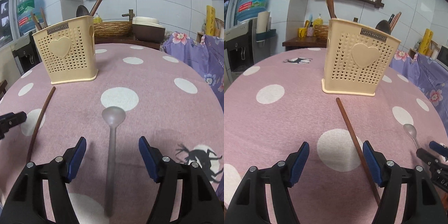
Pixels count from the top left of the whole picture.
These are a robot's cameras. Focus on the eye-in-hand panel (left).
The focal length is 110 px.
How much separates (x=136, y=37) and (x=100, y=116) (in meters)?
0.709

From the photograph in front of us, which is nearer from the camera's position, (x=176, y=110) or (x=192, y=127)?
(x=192, y=127)

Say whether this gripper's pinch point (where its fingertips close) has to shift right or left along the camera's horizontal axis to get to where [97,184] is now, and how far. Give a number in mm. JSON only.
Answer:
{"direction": "left", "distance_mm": 18}

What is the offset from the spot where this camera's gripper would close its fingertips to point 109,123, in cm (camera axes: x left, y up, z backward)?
(0.5, 1.8, -3.2)

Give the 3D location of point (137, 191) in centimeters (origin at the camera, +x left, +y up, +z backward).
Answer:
(-2.9, -9.2, -9.4)

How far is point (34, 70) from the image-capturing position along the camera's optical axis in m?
0.376

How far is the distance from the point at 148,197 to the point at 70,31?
0.292 metres

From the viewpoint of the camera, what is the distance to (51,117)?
176 mm

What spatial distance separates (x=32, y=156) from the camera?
122 mm

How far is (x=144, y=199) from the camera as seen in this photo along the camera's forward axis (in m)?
0.086

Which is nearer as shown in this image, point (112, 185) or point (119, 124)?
point (112, 185)

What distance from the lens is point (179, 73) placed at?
0.268 m

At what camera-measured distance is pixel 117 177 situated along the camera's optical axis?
108mm

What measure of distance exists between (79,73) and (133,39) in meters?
0.639

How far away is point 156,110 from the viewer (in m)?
0.172

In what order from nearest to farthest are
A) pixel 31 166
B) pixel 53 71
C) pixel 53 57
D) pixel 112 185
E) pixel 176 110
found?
pixel 31 166, pixel 112 185, pixel 176 110, pixel 53 57, pixel 53 71

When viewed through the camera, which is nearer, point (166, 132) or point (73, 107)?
point (166, 132)

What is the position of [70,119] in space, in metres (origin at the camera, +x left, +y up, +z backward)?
(0.071, -0.013, -0.171)

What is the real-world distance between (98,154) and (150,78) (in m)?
0.210

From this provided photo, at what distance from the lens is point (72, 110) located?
18.5 centimetres

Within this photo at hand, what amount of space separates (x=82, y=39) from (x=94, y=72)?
96 millimetres

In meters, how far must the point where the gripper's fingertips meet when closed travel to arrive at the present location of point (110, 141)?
0.013

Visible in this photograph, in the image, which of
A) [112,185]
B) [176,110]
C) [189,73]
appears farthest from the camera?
[189,73]

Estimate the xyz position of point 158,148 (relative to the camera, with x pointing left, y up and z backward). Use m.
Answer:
(-0.064, -0.050, -0.128)

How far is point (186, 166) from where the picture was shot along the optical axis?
0.064 meters

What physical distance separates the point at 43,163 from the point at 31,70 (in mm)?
517

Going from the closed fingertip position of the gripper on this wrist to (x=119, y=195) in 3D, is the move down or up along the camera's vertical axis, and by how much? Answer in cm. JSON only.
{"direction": "down", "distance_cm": 5.9}
